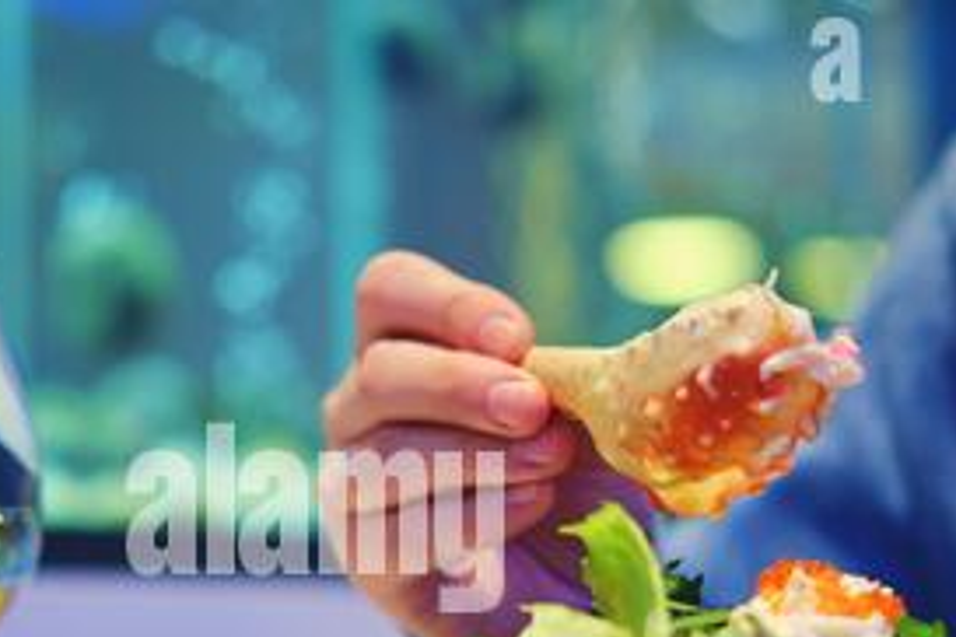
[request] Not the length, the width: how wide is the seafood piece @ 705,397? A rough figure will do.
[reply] About 40 mm.
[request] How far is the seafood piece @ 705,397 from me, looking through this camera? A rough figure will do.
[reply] About 669 mm.
